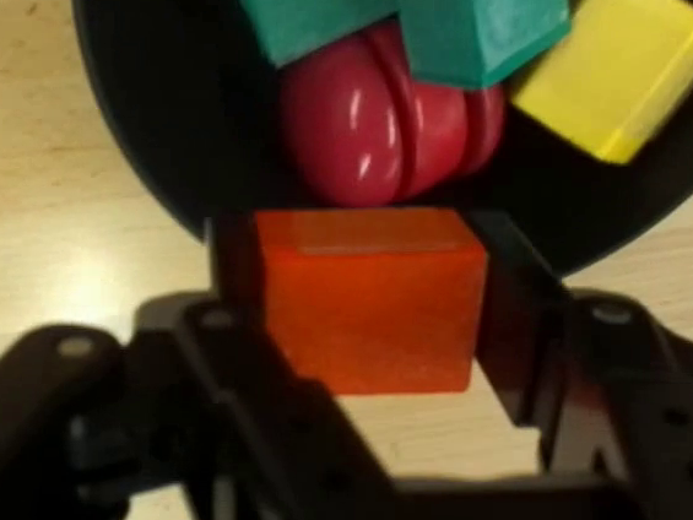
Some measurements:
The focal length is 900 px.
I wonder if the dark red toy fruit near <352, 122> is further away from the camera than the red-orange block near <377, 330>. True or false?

True

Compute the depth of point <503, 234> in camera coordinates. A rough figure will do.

16 centimeters

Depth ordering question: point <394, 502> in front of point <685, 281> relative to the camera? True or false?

True

